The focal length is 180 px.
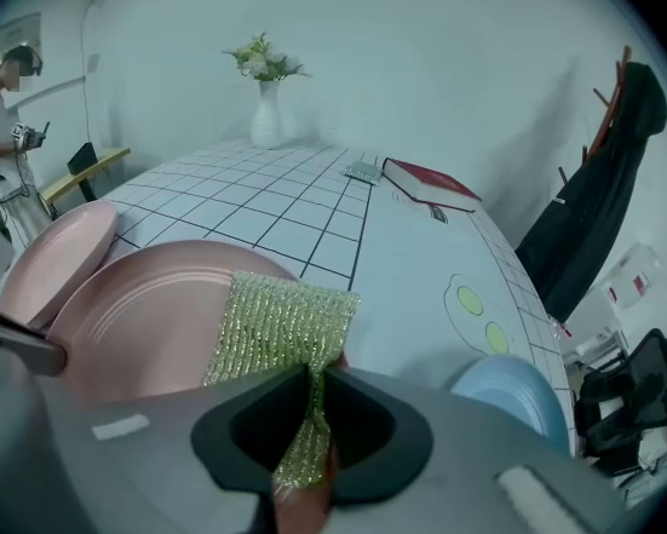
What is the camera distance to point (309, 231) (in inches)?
9.32

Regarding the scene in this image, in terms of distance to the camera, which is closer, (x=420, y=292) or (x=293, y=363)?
(x=293, y=363)

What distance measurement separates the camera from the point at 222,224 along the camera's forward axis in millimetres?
214

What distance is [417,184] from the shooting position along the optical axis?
393 millimetres

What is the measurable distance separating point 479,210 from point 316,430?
0.774m

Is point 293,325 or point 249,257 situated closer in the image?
point 293,325

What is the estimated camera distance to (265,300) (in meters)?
0.114

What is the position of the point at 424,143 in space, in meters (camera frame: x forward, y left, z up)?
(0.622, -0.366, 0.489)

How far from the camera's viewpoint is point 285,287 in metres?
0.119

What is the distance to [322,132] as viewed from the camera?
0.683 m

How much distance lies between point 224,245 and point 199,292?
0.048 meters

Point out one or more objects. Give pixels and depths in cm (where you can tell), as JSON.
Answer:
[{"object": "blue plate", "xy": [513, 395]}, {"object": "green glittery scouring cloth", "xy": [279, 316], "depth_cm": 11.2}]

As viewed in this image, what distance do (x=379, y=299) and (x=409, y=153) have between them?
2.428 ft

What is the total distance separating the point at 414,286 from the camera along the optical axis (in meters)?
0.210

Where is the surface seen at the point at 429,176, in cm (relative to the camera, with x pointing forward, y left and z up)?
(44.2, -25.9, 24.4)

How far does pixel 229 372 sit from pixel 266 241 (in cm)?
14.9

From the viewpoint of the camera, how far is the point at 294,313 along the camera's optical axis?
0.114 metres

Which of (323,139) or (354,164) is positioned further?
(323,139)
